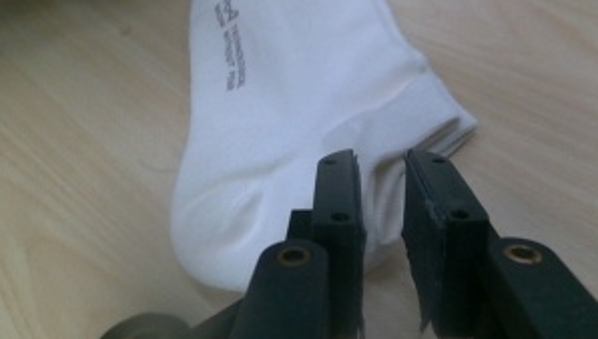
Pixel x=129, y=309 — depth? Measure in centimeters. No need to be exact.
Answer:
13 cm
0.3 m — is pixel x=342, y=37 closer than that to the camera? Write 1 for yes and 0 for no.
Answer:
1
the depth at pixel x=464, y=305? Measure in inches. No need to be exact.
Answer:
3 in
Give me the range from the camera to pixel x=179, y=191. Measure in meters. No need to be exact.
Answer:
0.14 m
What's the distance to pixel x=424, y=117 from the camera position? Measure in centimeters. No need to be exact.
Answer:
12 cm
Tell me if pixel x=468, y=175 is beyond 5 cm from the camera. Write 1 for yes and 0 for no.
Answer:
1
